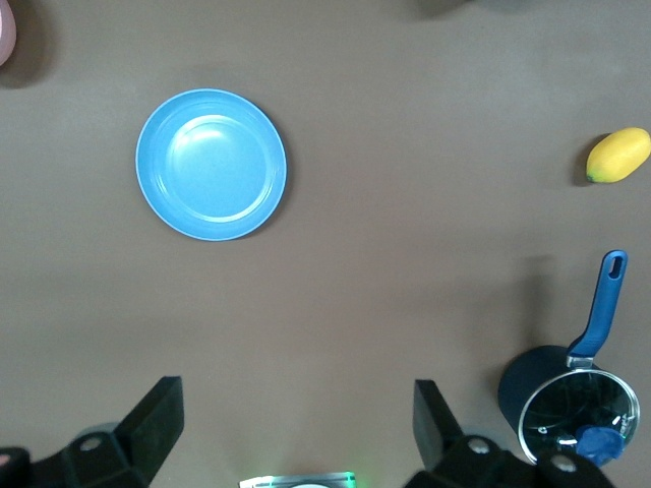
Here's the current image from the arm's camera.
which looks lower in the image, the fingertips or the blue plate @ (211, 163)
the fingertips

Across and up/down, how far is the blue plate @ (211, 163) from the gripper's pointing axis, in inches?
5.8 in left / 5.1 in up

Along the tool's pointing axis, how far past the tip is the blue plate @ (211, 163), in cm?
~39.6 cm

